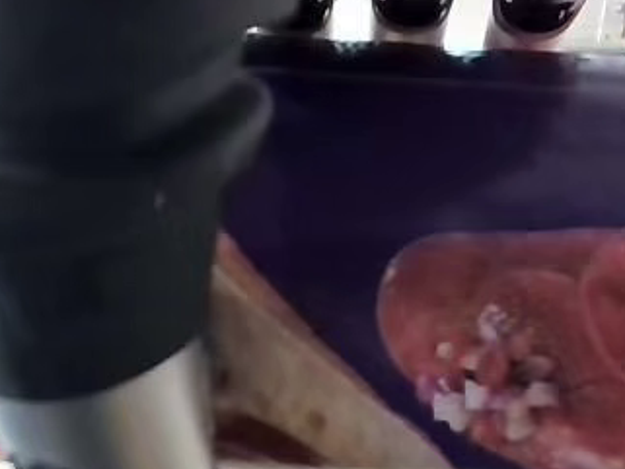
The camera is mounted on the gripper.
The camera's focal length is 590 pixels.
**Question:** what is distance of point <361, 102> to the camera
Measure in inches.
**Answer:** 3.3 in

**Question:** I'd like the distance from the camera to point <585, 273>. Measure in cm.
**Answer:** 8.5 cm

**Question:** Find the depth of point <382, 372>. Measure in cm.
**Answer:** 8.7 cm

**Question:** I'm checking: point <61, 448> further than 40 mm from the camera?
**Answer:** yep

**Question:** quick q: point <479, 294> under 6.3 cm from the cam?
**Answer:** nope

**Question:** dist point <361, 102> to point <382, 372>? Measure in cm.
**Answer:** 3.9 cm

